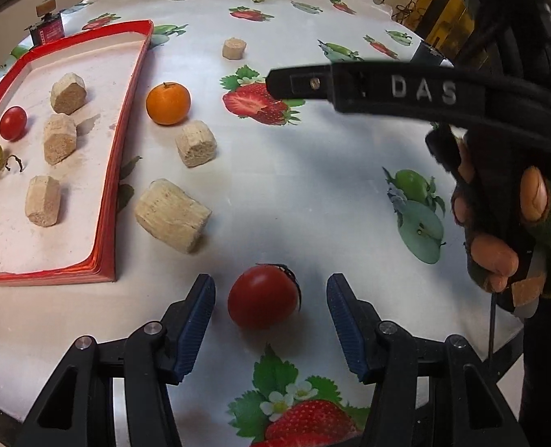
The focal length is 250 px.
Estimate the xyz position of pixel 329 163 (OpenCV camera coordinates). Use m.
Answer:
(0.043, -0.047, 0.190)

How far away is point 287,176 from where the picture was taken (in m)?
0.17

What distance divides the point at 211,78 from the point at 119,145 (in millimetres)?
125

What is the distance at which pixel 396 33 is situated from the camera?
0.47 meters

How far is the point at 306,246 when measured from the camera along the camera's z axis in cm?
15.5

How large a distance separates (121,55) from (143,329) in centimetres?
29.4

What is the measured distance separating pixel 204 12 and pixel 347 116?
1.018 feet

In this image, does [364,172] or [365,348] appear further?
[364,172]

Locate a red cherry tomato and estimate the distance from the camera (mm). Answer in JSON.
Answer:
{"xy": [263, 296], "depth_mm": 110}

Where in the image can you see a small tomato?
(12,123)

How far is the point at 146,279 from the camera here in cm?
12.2

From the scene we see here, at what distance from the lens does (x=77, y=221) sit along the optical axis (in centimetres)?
12.2

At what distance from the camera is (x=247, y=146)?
0.18 metres

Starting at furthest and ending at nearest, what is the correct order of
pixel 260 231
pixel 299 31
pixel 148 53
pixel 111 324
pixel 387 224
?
pixel 299 31, pixel 148 53, pixel 387 224, pixel 260 231, pixel 111 324

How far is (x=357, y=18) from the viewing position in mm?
462

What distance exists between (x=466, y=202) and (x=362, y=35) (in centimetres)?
47.9

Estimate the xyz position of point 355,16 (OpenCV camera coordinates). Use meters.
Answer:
(0.218, -0.543, 0.468)

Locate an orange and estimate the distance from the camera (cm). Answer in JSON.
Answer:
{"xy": [168, 103], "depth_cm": 15.2}

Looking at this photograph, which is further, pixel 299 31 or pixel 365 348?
pixel 299 31

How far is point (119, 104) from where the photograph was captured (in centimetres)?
16.8

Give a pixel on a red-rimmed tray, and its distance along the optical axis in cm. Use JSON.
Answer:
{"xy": [125, 110], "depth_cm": 13.5}
